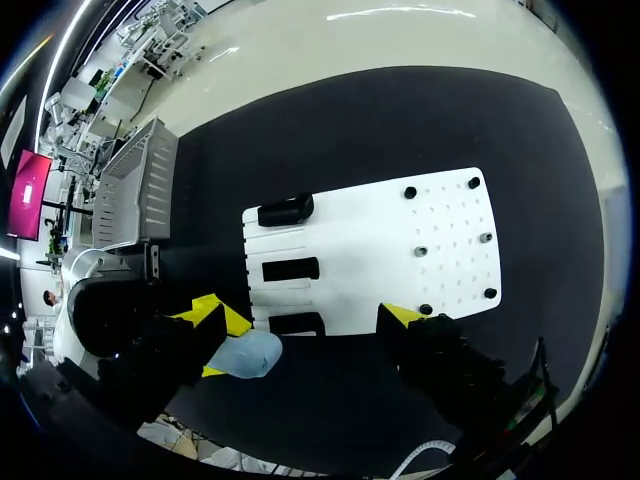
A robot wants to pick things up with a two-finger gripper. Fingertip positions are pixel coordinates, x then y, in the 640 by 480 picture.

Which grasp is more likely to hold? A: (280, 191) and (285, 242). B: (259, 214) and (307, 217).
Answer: A

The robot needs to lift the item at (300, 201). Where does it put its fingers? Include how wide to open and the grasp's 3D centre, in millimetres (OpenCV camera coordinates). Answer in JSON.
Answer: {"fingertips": [[289, 193], [293, 235]], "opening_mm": 48, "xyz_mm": [-18, -21, 230]}

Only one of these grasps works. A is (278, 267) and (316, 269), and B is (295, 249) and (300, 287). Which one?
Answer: B

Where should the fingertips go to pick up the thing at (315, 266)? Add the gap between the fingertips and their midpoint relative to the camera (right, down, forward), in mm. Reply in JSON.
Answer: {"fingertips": [[295, 249], [298, 288]], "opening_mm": 42, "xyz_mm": [-12, 37, 223]}

